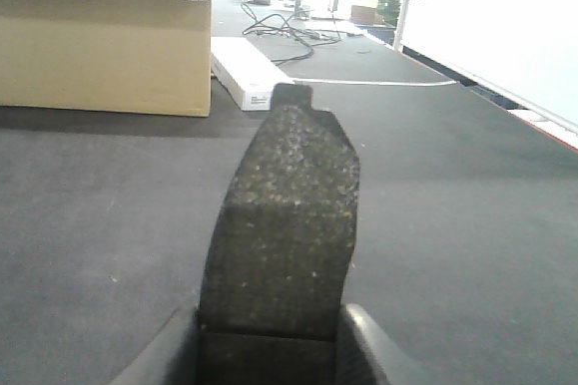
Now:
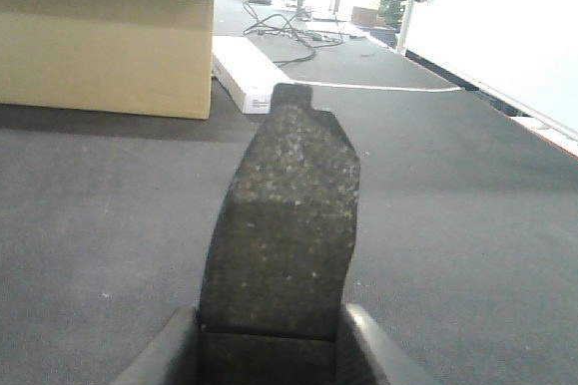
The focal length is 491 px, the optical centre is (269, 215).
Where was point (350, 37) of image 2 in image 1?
[348, 35]
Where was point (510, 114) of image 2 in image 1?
[509, 107]
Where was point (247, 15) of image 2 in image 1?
[245, 16]
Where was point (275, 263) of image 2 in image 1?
moved
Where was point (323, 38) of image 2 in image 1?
[321, 36]
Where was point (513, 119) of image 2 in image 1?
[510, 111]
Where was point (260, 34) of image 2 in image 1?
[258, 34]
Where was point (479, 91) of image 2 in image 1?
[478, 86]
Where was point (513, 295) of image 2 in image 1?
[501, 274]
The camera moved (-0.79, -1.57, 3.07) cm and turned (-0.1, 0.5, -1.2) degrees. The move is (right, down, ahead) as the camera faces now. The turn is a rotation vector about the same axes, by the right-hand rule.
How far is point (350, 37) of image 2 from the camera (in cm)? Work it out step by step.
Same point in image 1: (348, 35)
Lens distortion: small
Without the rotation = (348, 35) rotated by (0.1, -0.5, 1.2) degrees = (347, 36)
Disparity in x = 347 − 350 = -3 px, too small to triangulate
Depth by eye ≈ 199.4 cm
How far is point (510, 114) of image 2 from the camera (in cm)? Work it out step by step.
Same point in image 1: (509, 107)
Lens distortion: small
Without the rotation = (509, 107) rotated by (0.1, -0.5, 1.2) degrees = (506, 112)
Disparity in x = 506 − 510 = -4 px, too small to triangulate
Depth by eye ≈ 129.3 cm
